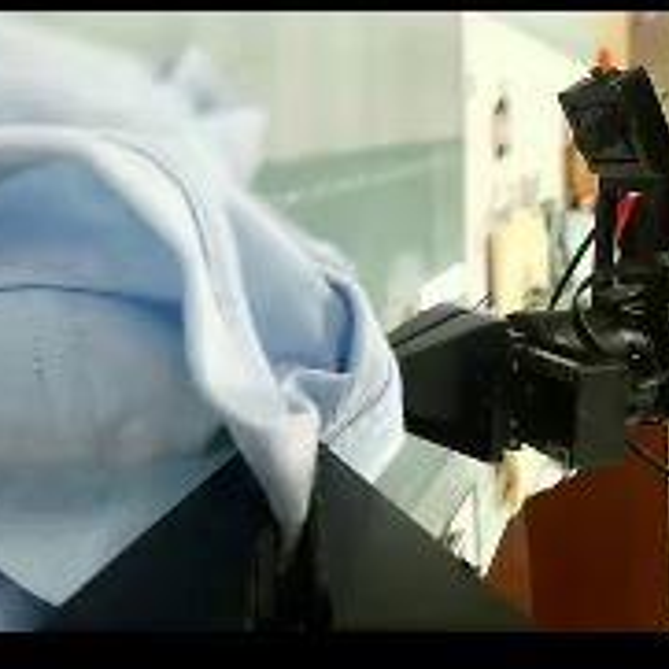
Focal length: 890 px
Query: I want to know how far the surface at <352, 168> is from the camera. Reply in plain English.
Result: The range from the camera to the surface at <352, 168> is 49.4 centimeters.
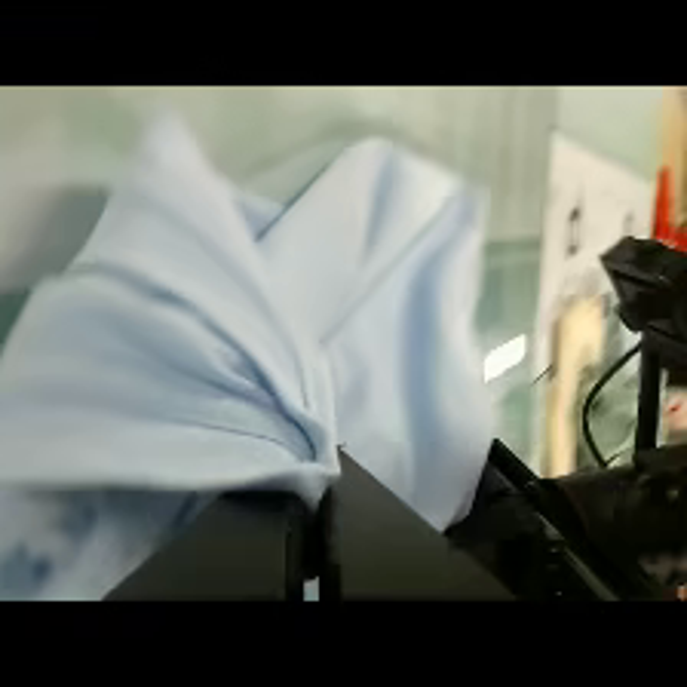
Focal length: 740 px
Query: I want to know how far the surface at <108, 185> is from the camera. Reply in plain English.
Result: The range from the camera to the surface at <108, 185> is 23.7 centimeters.
